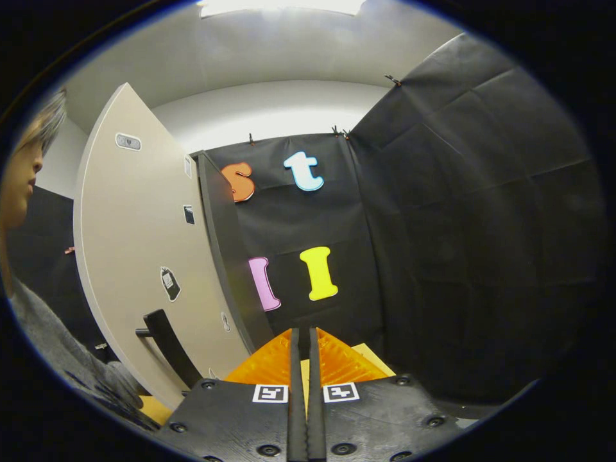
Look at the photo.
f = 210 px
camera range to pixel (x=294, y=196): 94.5 cm
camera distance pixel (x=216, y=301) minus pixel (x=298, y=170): -66.3 cm
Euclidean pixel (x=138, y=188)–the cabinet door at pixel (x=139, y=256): 9.0 cm
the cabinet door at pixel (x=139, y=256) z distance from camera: 15.3 cm
